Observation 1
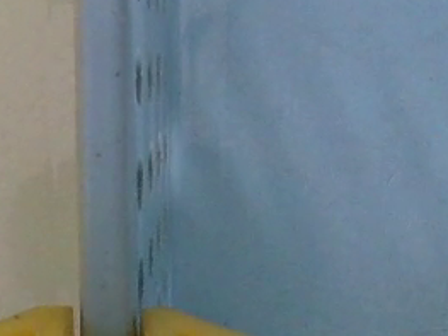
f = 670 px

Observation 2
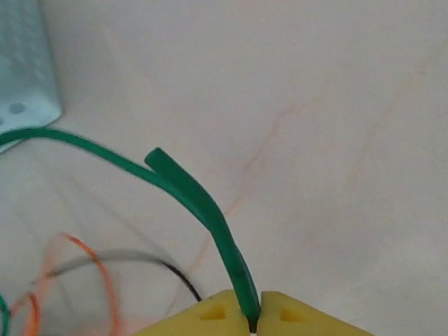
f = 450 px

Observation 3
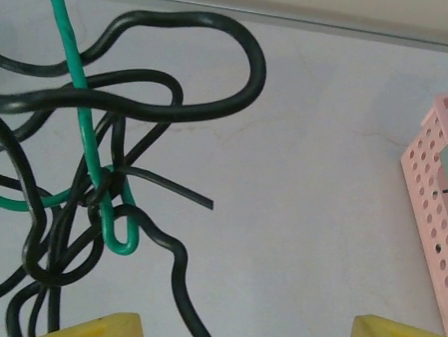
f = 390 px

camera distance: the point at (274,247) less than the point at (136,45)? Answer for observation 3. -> yes
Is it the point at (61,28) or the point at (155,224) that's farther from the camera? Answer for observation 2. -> the point at (61,28)
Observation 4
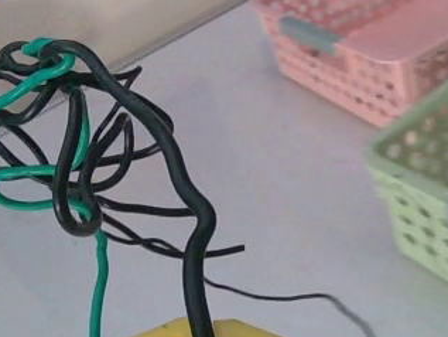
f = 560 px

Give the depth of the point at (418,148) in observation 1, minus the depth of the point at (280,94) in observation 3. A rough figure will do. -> -11 in
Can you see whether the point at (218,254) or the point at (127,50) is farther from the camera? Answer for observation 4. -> the point at (127,50)
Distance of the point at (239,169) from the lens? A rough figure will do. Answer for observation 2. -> 8 in
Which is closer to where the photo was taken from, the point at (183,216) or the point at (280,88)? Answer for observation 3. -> the point at (183,216)
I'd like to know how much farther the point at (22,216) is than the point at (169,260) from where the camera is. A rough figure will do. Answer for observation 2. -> 2 in
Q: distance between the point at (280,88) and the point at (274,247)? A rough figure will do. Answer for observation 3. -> 8 in
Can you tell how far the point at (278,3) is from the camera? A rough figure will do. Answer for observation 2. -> 9 in
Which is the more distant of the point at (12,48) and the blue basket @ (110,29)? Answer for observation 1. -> the point at (12,48)
